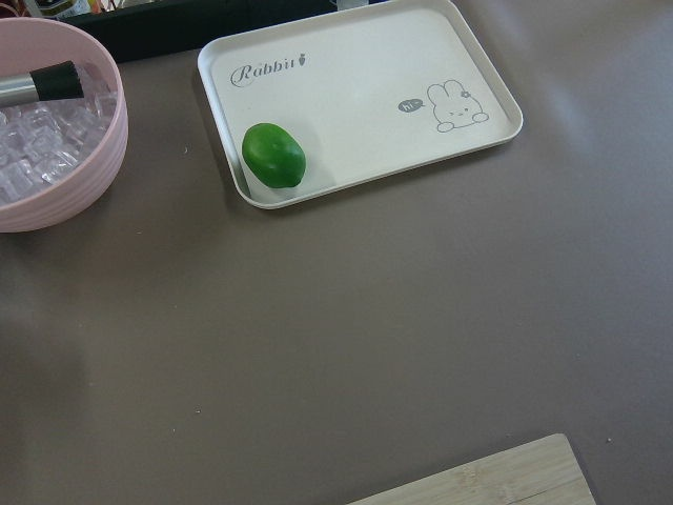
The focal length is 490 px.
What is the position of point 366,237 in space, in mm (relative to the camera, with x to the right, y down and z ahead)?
(28, -17, 462)

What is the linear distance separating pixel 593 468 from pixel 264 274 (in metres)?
0.313

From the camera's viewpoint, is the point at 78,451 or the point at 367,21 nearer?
the point at 78,451

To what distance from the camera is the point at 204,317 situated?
424 mm

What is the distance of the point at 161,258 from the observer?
445 mm

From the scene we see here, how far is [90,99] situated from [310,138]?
204mm

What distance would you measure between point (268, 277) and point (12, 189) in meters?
0.215

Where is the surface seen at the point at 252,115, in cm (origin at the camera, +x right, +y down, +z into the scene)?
(-8.8, -14.7, 51.4)

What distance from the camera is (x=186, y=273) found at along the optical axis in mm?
440

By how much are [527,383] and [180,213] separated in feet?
1.136

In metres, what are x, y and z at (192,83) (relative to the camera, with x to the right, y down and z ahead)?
(-0.156, -0.186, 0.530)

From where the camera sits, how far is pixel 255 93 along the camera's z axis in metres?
0.526

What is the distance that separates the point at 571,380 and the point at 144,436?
1.155ft

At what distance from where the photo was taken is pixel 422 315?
0.432 meters

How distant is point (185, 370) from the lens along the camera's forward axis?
405 millimetres

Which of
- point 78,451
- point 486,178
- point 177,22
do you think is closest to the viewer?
point 78,451

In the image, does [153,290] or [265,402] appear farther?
[153,290]

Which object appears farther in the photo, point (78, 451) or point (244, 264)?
point (244, 264)

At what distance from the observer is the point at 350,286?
17.34 inches

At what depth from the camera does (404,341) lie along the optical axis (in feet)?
1.382

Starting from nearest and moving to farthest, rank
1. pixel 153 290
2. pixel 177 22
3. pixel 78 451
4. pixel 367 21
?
pixel 78 451 → pixel 153 290 → pixel 177 22 → pixel 367 21

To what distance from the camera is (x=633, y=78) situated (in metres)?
0.557

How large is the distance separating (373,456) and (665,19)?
62.5cm
